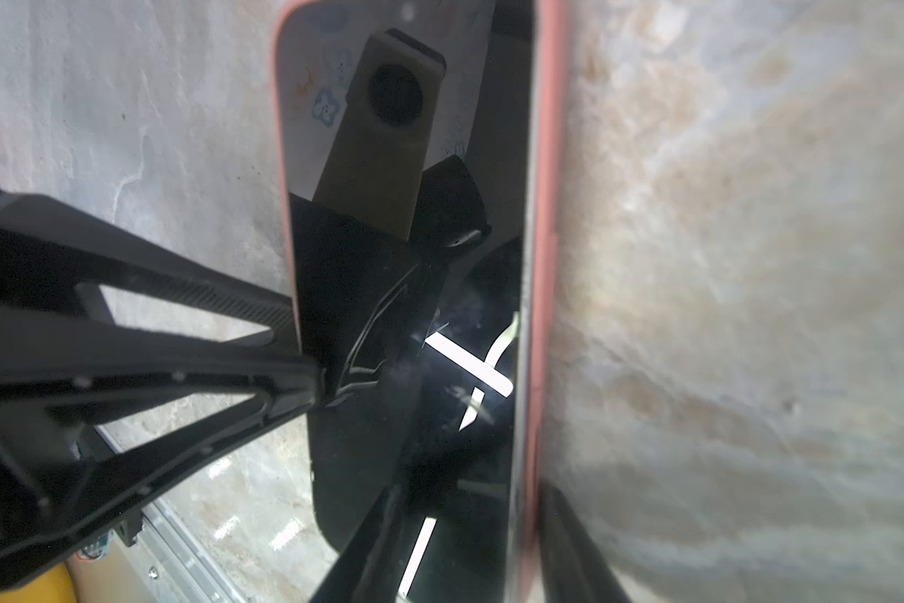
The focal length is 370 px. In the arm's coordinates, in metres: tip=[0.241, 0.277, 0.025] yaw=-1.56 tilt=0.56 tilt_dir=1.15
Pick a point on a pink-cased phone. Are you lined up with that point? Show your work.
Pink-cased phone: pixel (549, 5)
Going straight down, the gripper lands at: (466, 508)
Offset right in the picture: about 0.016 m
Offset up in the picture: about 0.103 m
Picture right, in the arm's axes = (cos(yaw), sin(yaw)) = (cos(-1.56), sin(-1.56)) = (0.011, -1.000)
Picture up, in the arm's axes = (-sin(yaw), cos(yaw)) = (1.000, 0.011)
Move = offset right * picture right + offset up * picture up = 0.016 * (0.011, -1.000) + 0.103 * (1.000, 0.011) = (0.103, -0.015) m
New position = tip + move = (0.241, 0.277) + (0.103, -0.015) = (0.344, 0.262) m
Distance to move = sqrt(0.103^2 + (-0.015)^2) = 0.104 m
Lined up (within 0.02 m)? 0.104 >= 0.02, so no
